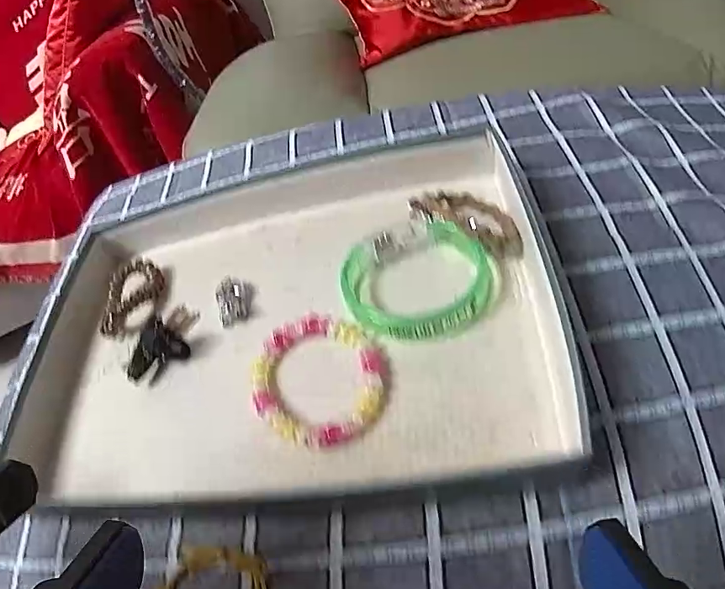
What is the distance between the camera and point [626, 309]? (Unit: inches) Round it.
About 9 in from the camera.
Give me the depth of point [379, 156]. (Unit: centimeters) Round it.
31 cm, roughly.
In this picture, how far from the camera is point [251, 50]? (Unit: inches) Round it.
I'd say 32 in.
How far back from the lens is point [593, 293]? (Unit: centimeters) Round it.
About 24 cm from the camera.
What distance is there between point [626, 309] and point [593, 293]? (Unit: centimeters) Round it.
It's about 2 cm.
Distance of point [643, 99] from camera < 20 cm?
No.
